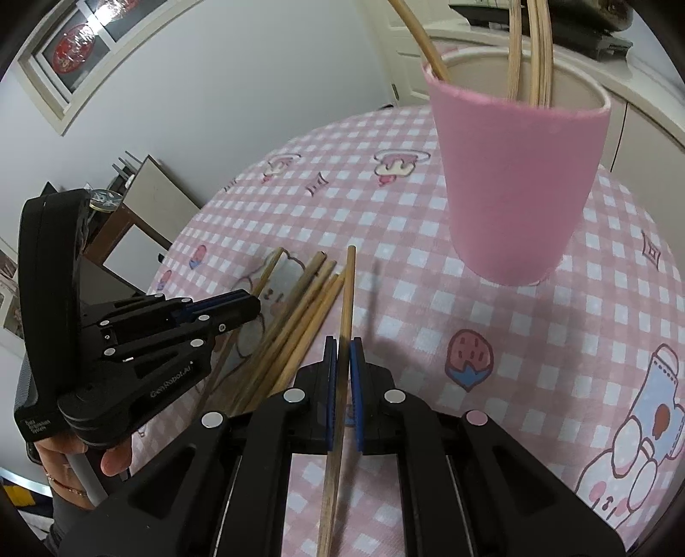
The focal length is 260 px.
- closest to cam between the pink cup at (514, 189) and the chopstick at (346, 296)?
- The pink cup.
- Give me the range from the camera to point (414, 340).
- Approx. 139 mm.
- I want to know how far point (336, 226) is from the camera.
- Approx. 203 mm.
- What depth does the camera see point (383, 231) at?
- Approx. 182 mm.
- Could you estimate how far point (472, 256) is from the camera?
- Approx. 135 mm.
